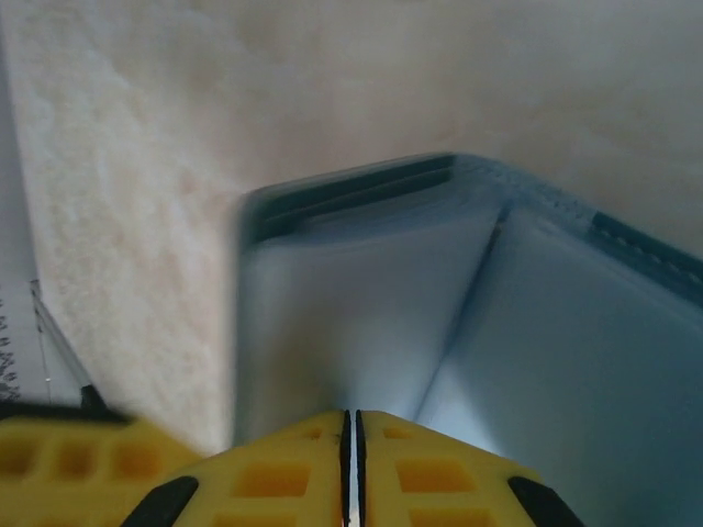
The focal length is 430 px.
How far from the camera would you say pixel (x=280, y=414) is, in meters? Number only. 0.087
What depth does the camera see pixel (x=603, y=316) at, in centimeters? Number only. 9.0
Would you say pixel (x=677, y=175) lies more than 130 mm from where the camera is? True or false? false
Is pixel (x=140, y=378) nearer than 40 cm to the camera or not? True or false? true
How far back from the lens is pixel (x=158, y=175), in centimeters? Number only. 23.3
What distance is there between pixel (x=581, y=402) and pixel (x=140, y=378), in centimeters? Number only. 32.0
